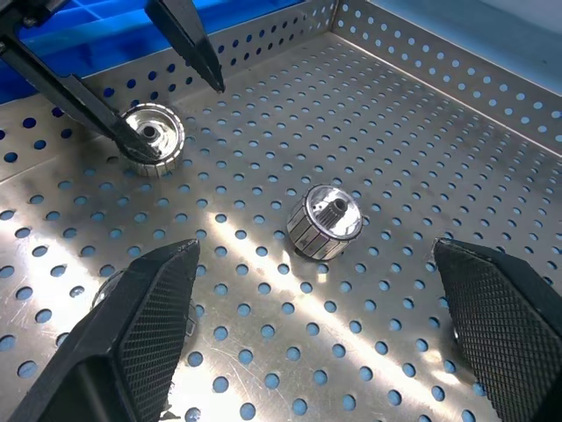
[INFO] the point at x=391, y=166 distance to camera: 31.7 cm
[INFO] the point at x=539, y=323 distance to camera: 6.3 cm
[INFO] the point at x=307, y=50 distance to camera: 41.6 cm
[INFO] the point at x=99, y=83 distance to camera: 24.1 cm
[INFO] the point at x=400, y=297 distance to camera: 23.4 cm
